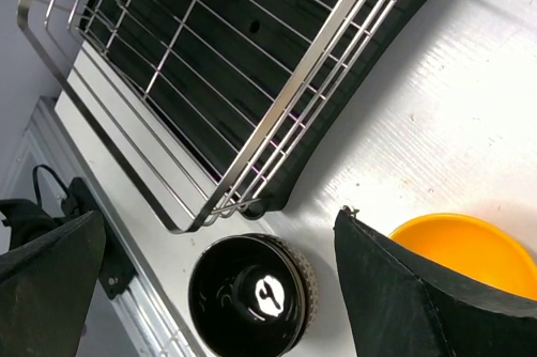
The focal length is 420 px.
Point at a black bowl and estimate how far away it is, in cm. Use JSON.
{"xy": [252, 298], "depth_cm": 42.0}
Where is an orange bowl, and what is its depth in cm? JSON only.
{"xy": [468, 253], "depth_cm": 30.9}
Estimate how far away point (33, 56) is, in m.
0.708
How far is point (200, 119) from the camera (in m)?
0.476
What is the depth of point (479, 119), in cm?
32.8
